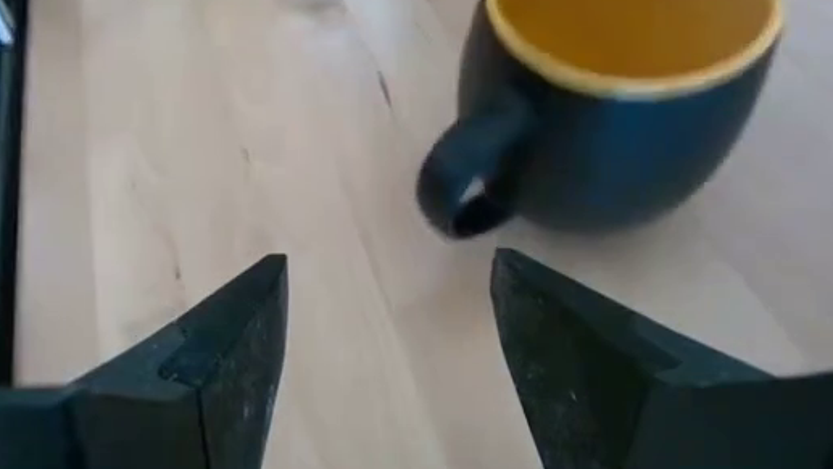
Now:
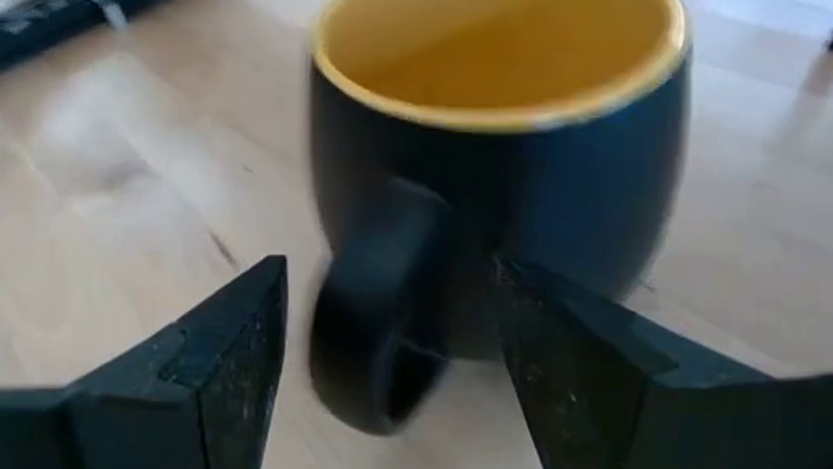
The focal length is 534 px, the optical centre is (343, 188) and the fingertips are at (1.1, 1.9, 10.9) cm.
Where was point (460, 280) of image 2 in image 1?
[531, 173]
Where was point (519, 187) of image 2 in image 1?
[586, 132]
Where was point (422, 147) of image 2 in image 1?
[531, 86]
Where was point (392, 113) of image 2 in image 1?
[519, 57]
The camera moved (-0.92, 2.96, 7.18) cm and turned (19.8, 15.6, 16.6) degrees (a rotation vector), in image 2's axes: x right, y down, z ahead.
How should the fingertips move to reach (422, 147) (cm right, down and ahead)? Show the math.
Same point in image 1: (531, 86)
Lens distortion: small
Without the rotation = (531, 86) rotated by (-19.8, -15.6, -16.6) degrees = (369, 245)
Parallax in y = 245 - 147 = 98 px
Pixels from centre = 245 - 188 = 57 px
Depth = (focal length × move down - pixels from centre × move ahead) / parallax = (534 × 2.96 - 57 × 7.18) / 98 = (1580.64 - 409.26) / 98 = 1171.38 / 98 = 12.0 cm
Right of the camera = (x - centre x) × depth / focal length = (422 - 343) × 12.0 / 534 = 1.8 cm
Down from the camera = (y - centre y) × depth / focal length = (147 - 188) × 12.0 / 534 = -0.9 cm
Offset = (right, down, depth) - fingertips = (1.8, -0.9, 12.0) - (1.1, 1.9, 10.9) = (0.7, -2.8, 1.1) cm
Between the fingers? no
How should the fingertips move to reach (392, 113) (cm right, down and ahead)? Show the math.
Same point in image 1: (519, 57)
Lens distortion: small
Without the rotation = (519, 57) rotated by (-19.8, -15.6, -16.6) degrees = (350, 223)
Parallax in y = 223 - 113 = 110 px
Pixels from centre = 223 - 188 = 35 px
Depth = (focal length × move down - pixels from centre × move ahead) / parallax = (534 × 2.96 - 35 × 7.18) / 110 = (1580.64 - 251.3) / 110 = 1329.34 / 110 = 12.1 cm
Right of the camera = (x - centre x) × depth / focal length = (392 - 343) × 12.1 / 534 = 1.1 cm
Down from the camera = (y - centre y) × depth / focal length = (113 - 188) × 12.1 / 534 = -1.7 cm
Offset = (right, down, depth) - fingertips = (1.1, -1.7, 12.1) - (1.1, 1.9, 10.9) = (0.0, -3.6, 1.2) cm
Between the fingers? no
